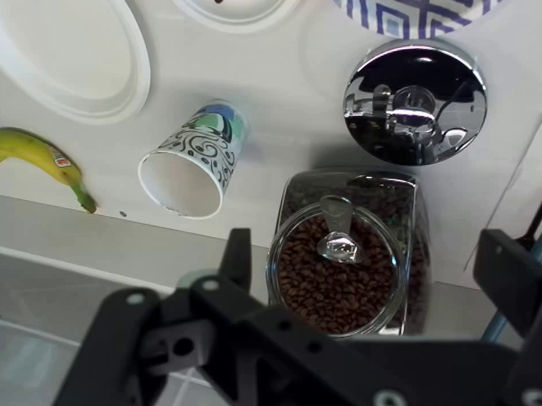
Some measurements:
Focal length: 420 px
If this image were a map with north pointing down, which of the paper cup at [219, 130] or the shiny silver spoon at [339, 248] would lie further north?
(1) the shiny silver spoon (2) the paper cup
-> 1
If the shiny silver spoon at [339, 248] is to end up where the paper cup at [219, 130] is now, must it go right or left in the camera view?
(1) left (2) right
-> 1
Suppose a toss meant for the shiny silver spoon at [339, 248] hit the paper cup at [219, 130] instead. Did it go wide to the right or left of the target, as seen by the camera?
(1) left (2) right
-> 1
